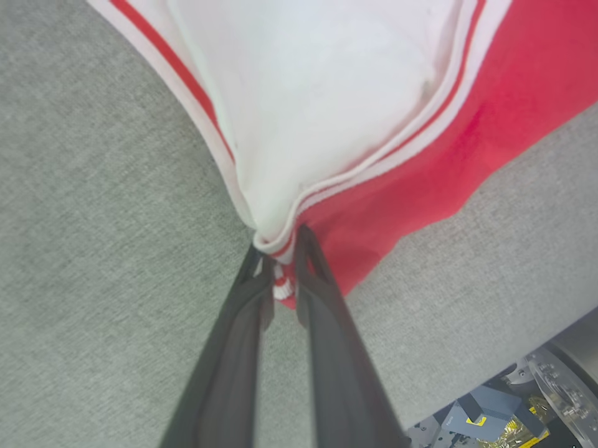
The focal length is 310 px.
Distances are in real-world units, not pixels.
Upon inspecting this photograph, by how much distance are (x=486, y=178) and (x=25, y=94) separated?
17.0cm

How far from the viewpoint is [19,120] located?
0.098m

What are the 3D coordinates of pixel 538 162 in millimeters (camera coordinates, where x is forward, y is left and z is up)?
(121, -98, 25)

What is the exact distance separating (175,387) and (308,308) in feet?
0.324

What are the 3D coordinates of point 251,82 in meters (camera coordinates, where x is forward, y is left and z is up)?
(0.097, 0.015, 0.046)

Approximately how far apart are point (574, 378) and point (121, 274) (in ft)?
1.542

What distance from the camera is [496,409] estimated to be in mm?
466

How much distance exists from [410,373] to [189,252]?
124 mm

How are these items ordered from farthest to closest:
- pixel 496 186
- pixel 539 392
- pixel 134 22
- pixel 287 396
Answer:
pixel 539 392
pixel 287 396
pixel 496 186
pixel 134 22

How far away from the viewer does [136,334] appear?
125 millimetres

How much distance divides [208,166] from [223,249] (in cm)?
3.2

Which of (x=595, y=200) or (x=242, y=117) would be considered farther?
(x=595, y=200)

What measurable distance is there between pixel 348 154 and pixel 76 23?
97mm

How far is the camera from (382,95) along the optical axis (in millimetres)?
98

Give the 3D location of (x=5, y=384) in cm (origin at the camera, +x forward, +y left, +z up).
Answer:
(12.8, 12.8, -7.0)

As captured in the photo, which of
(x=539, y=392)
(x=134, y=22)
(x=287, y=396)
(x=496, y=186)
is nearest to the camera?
(x=134, y=22)

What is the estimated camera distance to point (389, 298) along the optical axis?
0.136 meters

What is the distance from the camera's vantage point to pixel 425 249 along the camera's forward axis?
12.9 centimetres

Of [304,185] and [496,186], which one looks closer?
[304,185]

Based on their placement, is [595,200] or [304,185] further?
[595,200]

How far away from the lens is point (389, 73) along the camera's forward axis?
97 millimetres

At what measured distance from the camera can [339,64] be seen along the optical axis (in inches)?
3.78

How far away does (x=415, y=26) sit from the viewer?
95 millimetres
